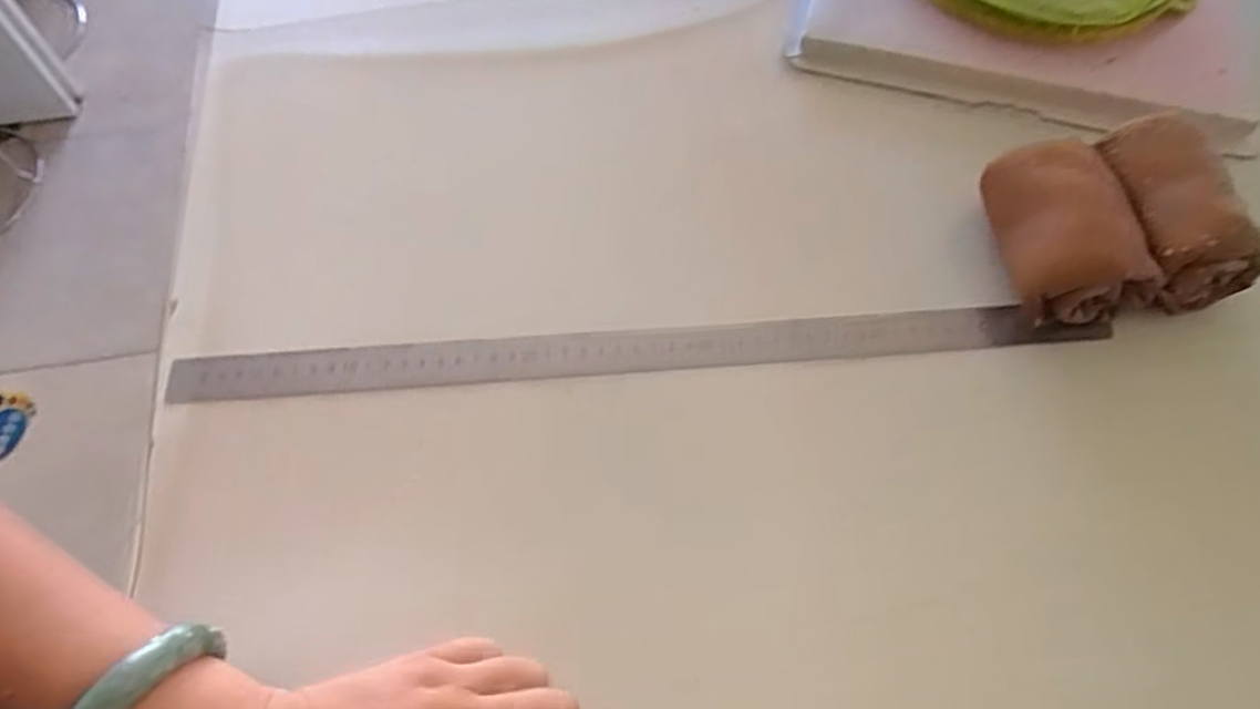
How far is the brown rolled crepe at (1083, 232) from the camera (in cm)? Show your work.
Opposite edges: (1034, 142), (1102, 319)
Physical size ≈ 11.0 cm
Size in pixels = √((1102 - 1034)² + (319 - 142)²) = 190 px
Focal length ≈ 780 px
Distance = focal length · physical size / size in pixels = 780 · 11.0 / 190 = 45.2 cm
